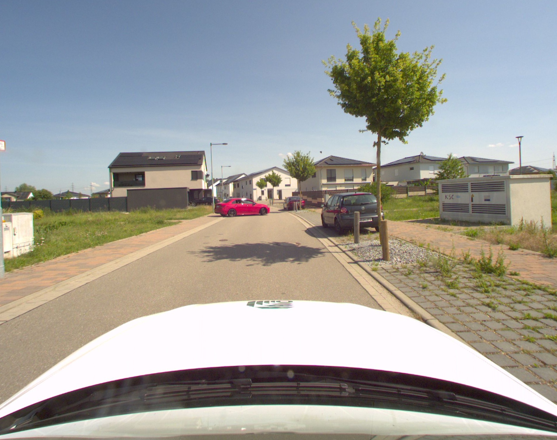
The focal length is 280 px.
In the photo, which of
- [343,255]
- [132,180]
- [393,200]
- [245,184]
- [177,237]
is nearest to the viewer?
[343,255]

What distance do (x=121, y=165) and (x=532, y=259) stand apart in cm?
4580

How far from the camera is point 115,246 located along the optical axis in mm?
8486

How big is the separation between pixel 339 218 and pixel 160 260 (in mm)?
5931

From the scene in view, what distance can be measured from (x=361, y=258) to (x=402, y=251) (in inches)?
38.8

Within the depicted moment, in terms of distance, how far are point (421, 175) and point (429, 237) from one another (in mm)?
45777

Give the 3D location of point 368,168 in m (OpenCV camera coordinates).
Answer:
(15.19, -8.84, 48.38)

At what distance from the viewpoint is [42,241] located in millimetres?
8673

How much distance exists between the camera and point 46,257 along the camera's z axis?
6.70 m

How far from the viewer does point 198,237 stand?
10.2 meters

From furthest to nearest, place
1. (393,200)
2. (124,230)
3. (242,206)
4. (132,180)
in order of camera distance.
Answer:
1. (132,180)
2. (393,200)
3. (242,206)
4. (124,230)

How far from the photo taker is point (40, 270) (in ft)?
18.8

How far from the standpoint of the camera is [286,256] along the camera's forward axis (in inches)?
277

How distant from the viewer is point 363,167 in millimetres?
48025

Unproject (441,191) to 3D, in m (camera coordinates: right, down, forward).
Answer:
(6.99, -1.27, 12.42)

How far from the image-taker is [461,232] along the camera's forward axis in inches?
363

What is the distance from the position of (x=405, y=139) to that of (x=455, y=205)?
6403mm

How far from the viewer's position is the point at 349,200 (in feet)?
33.1

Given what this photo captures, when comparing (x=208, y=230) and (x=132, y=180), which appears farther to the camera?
(x=132, y=180)

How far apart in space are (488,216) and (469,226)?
1.58 m

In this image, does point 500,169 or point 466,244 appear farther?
point 500,169

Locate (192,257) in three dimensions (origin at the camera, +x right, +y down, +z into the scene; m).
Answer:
(-2.10, 0.90, 6.89)
